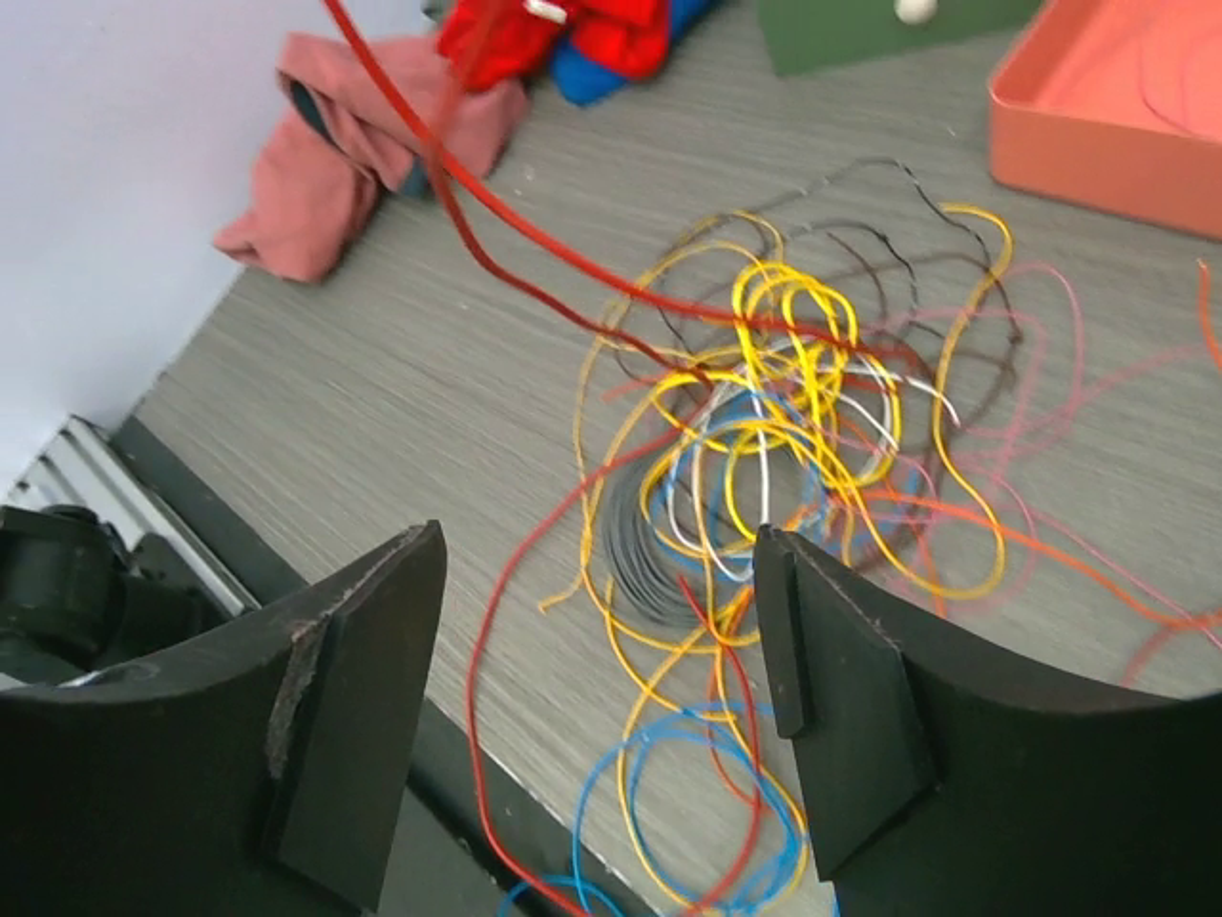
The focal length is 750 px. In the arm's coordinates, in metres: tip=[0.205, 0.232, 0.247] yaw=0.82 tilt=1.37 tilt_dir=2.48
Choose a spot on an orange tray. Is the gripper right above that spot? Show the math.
Orange tray: at (1104, 94)
Where the gripper would land: (814, 711)
Error right in the picture ~ 0.193 m
Error up in the picture ~ 0.305 m
Picture right, in the arm's axes = (cos(yaw), sin(yaw)) = (cos(0.82), sin(0.82)) = (0.682, 0.731)
Picture up, in the arm's axes = (-sin(yaw), cos(yaw)) = (-0.731, 0.682)
Move = error right * picture right + error up * picture up = 0.193 * (0.682, 0.731) + 0.305 * (-0.731, 0.682) = (-0.091, 0.349) m
Goal = tip + move = (0.205, 0.232) + (-0.091, 0.349) = (0.114, 0.581) m
Length of the move = sqrt((-0.091)**2 + 0.349**2) = 0.361 m
Lined up (within 0.02 m)? 0.361 >= 0.02, so no
